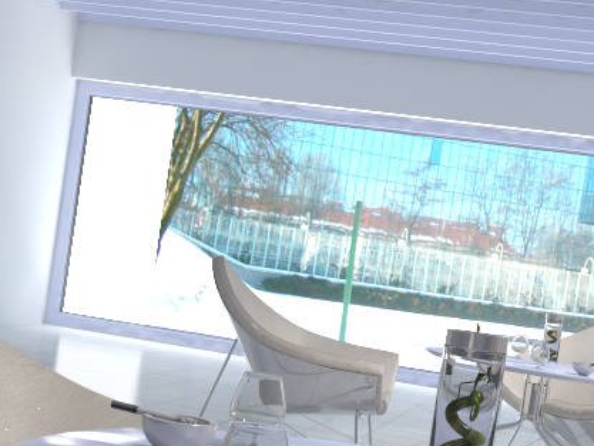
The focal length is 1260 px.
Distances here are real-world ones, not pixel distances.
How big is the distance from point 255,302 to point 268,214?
661 cm

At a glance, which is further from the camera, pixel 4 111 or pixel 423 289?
pixel 423 289

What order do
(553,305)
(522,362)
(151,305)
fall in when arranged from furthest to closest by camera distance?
(151,305), (553,305), (522,362)

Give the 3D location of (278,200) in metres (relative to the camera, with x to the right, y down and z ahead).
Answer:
(-0.17, -0.20, 11.57)

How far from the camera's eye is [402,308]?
11.2m

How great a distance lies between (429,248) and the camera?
11.2 metres

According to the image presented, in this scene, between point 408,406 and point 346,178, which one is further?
point 346,178

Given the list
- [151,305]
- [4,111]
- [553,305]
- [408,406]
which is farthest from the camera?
[151,305]

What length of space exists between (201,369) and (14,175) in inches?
91.2

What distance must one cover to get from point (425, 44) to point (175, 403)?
3.99 m

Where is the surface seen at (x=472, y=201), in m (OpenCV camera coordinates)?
(1.54, -0.18, 11.17)

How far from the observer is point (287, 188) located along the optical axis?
1157 cm

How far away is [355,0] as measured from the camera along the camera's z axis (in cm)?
823

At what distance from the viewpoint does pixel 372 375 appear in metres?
4.30

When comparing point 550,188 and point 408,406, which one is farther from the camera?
point 550,188

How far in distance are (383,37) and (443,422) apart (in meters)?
8.19

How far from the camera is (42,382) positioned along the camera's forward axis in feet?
6.84

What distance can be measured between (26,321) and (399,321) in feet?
10.9

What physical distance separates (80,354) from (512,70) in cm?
380

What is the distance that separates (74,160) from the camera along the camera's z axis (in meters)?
10.3

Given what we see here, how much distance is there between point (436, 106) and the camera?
9513mm

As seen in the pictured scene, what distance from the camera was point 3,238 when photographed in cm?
937

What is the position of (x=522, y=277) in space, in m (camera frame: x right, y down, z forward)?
(1.96, 0.48, 11.04)
